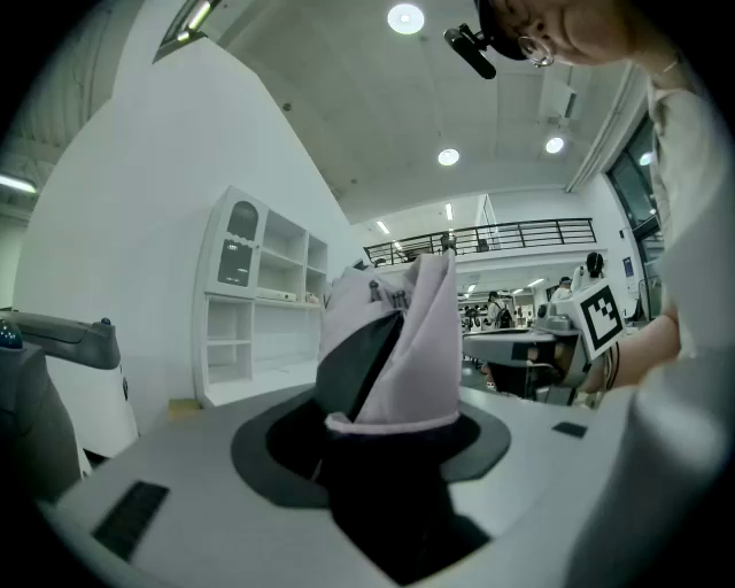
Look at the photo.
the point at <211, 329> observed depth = 0.84m.
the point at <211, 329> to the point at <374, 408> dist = 1.24m.
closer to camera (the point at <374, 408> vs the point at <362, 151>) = The point at <374, 408>.
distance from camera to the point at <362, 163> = 4.11m.
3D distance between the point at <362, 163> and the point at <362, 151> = 0.39m.
